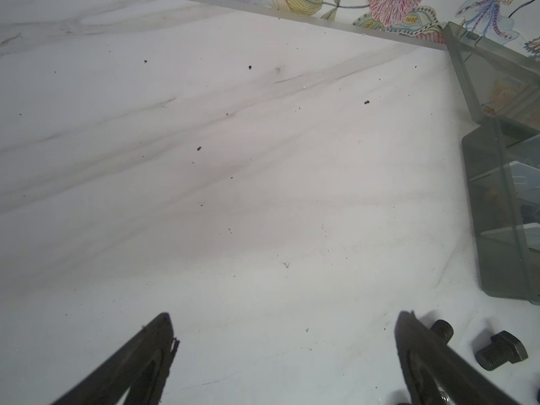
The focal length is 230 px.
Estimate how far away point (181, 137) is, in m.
0.21
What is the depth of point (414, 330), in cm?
8.3
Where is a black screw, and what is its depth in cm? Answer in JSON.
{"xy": [501, 351], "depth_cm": 21.5}
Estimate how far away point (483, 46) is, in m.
0.39
